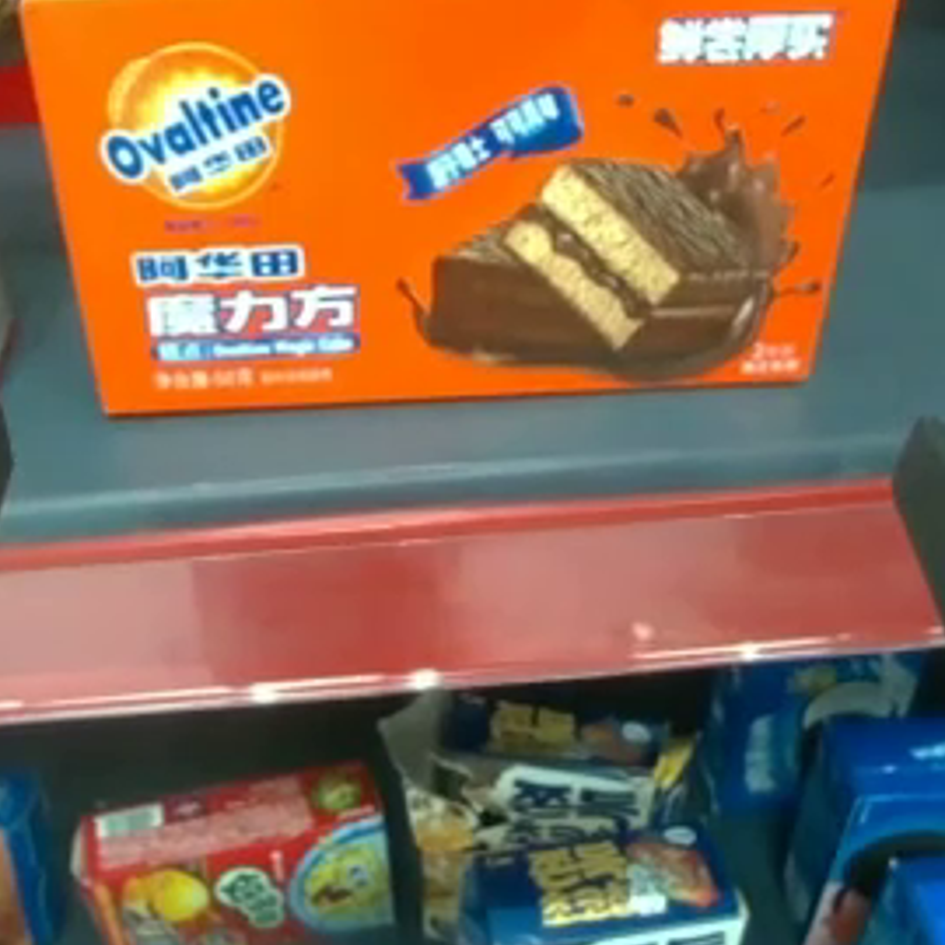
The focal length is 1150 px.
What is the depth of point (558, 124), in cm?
24.0
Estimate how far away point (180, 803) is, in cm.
58.6
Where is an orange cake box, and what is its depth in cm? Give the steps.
Position in the image: (456, 152)
Endpoints: (58, 179), (862, 139)
Apparent span = √((862 - 58)² + (179 - 139)²) = 805 px
True span ≈ 17.3 cm
Distance from the camera = focal length × true span / apparent span = 1150 × 17.3 / 805 = 24.7 cm
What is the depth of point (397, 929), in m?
0.606
